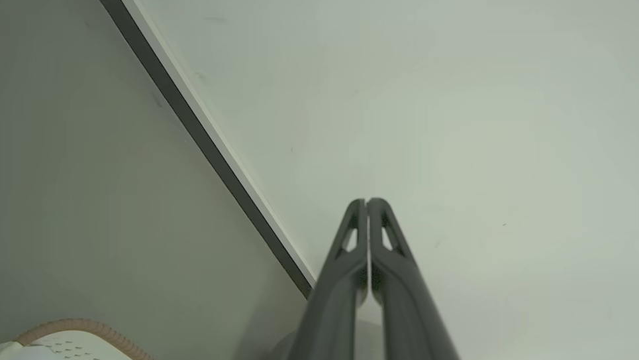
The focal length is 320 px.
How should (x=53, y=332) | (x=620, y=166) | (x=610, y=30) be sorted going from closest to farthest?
(x=53, y=332) < (x=610, y=30) < (x=620, y=166)

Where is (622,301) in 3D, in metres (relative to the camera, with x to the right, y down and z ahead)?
(0.809, 0.328, 0.739)

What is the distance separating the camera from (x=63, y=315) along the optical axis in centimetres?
45.2

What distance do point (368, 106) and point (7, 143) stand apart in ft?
1.76

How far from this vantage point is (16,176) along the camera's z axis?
447 millimetres

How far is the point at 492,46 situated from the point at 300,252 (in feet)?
2.15

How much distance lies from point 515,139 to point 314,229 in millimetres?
501

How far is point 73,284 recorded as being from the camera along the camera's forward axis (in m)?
0.47

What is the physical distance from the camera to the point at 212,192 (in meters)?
0.76

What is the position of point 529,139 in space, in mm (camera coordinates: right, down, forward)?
(409, -79, 580)

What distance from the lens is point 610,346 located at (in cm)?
83.6

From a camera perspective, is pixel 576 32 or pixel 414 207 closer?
pixel 576 32

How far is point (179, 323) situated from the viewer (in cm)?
60.0

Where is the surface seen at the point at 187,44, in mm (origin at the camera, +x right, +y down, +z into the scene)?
(-245, -253, 629)

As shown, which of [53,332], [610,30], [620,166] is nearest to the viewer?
[53,332]

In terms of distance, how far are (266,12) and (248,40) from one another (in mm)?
60

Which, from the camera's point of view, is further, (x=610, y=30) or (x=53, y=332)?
(x=610, y=30)

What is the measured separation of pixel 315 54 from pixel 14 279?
1.749 feet

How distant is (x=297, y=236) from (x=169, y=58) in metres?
0.48

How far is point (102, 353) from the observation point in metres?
0.37

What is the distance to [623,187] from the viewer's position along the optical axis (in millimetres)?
585

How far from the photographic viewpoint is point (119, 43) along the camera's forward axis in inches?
25.03

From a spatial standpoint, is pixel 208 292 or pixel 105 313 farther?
pixel 208 292
